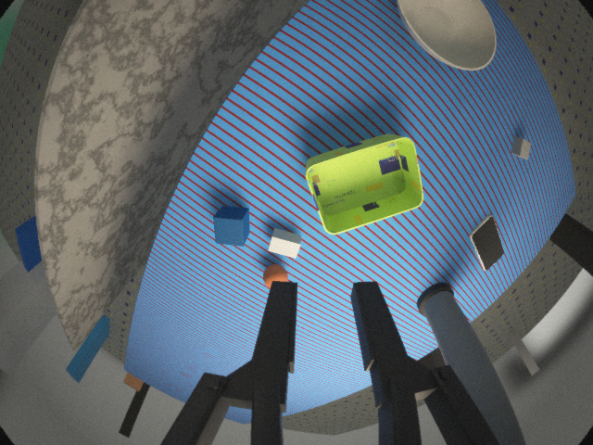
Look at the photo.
Question: Please report the distance between the lens and the phone at (487,242). Measure in inches. Roughly is fine. Format: JSON
Answer: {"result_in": 14}

Question: Let me know the depth of the spot at (419,138). Measure in inches. Roughly is fine. Format: JSON
Answer: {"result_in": 11}

Question: I want to know how far the bin at (365,182) is from the camera. Measure in inches. Roughly is fine. Format: JSON
Answer: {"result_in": 12}

Question: Estimate depth: the spot at (119,214). Measure in inches. Roughly is fine. Format: JSON
Answer: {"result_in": 27}

Question: How far would I have to move to get from the ball at (274,274) to the bowl at (449,32) in a straight line (inches)? Roughly is fine. Format: JSON
Answer: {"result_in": 19}

Question: Quick one: depth of the bowl at (449,32) (inches)? Roughly is fine. Format: JSON
Answer: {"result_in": 8}

Question: In this picture, how far from the camera is the spot at (277,99) (inches)? Roughly is fine. Format: JSON
Answer: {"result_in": 11}

Question: If you measured from the camera, would the spot at (283,106) or the spot at (485,208) be closer? Format: JSON
Answer: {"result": "spot at (283,106)"}

